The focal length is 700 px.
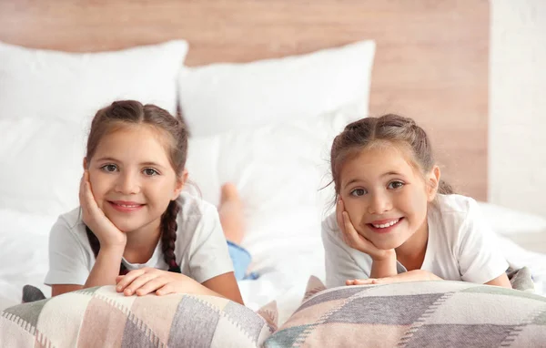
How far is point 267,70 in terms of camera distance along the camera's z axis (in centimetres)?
262

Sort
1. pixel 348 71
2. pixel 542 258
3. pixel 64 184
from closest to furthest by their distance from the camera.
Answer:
pixel 542 258 < pixel 64 184 < pixel 348 71

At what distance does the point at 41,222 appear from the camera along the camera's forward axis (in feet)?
6.75

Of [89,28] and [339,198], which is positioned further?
[89,28]

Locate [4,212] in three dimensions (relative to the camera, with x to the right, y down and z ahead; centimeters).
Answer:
(-79, 11, 207)

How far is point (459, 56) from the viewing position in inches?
110

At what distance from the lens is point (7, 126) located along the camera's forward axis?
2.31 m

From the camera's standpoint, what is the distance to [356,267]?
4.77 ft

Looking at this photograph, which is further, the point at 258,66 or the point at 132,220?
the point at 258,66

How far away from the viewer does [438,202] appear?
1478 millimetres

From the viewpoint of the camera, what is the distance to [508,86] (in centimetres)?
289

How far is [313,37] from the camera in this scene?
276 centimetres

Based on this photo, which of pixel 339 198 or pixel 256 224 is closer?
pixel 339 198

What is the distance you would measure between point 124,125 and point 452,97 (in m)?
1.72

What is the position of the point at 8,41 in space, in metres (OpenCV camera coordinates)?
(-1.02, -0.51, 2.72)

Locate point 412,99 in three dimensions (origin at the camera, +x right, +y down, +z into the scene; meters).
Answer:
(0.56, -0.30, 2.80)

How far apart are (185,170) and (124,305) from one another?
0.55 metres

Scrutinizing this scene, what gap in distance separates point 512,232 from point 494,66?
0.89m

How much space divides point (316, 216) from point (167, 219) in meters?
0.72

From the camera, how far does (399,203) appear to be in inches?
52.0

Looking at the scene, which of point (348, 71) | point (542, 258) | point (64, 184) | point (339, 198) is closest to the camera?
point (339, 198)

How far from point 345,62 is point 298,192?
684 millimetres

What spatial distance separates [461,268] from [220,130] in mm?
1304
